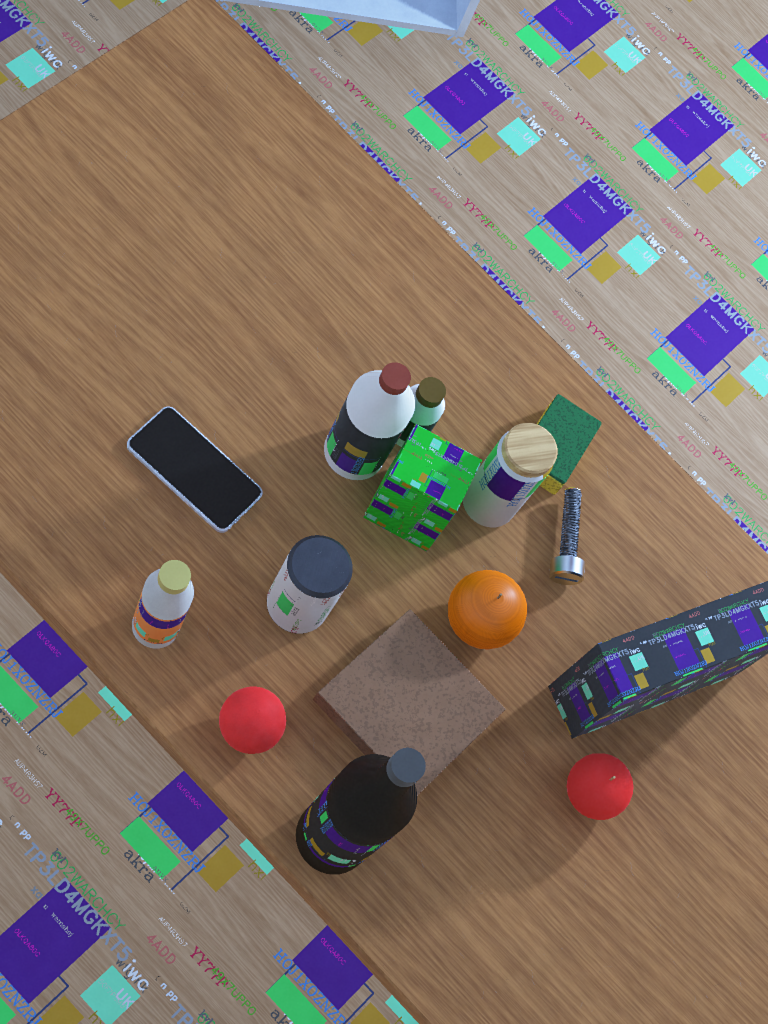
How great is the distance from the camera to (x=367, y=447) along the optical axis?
178.8 centimetres

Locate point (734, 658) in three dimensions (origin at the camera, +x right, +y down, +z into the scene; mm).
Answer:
(353, 148, 1729)

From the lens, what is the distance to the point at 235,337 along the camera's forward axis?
6.220ft

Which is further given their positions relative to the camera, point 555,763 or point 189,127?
point 189,127

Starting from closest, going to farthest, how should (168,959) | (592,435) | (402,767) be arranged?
1. (402,767)
2. (592,435)
3. (168,959)

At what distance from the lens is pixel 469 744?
175.5 cm

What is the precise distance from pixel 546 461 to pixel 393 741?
325mm

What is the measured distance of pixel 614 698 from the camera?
169.5 cm

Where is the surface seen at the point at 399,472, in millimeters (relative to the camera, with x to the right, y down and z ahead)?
(16, -40, 1747)

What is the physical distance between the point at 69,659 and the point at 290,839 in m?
0.827

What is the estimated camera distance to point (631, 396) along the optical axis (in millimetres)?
2831

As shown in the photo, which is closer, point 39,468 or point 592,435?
point 39,468

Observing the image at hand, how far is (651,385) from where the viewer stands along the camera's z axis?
9.346ft

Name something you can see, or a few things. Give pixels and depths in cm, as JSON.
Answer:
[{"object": "bottle", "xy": [360, 810], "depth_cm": 151.4}, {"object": "phone", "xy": [194, 469], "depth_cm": 181.6}]

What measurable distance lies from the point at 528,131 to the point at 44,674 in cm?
128.1

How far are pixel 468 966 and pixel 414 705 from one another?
0.264m

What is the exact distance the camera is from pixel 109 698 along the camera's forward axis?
243.3cm

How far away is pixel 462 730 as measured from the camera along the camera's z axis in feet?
5.770
